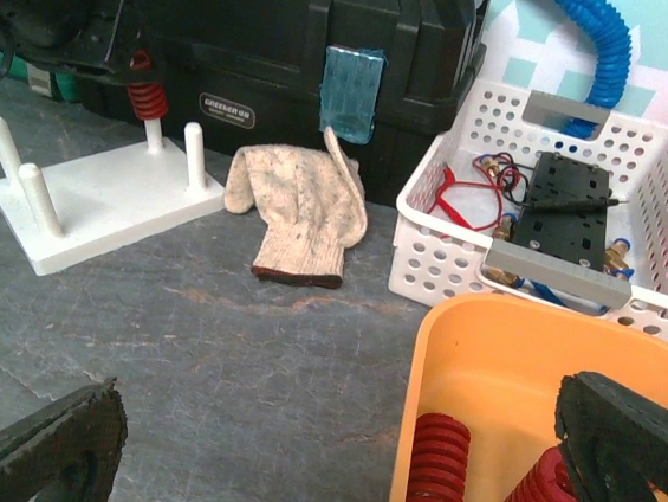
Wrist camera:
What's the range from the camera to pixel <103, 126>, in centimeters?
47.4 centimeters

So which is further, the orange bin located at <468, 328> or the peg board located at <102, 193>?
the peg board

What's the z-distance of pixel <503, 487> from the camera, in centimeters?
24.6 centimeters

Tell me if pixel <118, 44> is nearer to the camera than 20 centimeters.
nope

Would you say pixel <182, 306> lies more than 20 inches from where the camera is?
nope

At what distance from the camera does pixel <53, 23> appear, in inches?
10.6 inches

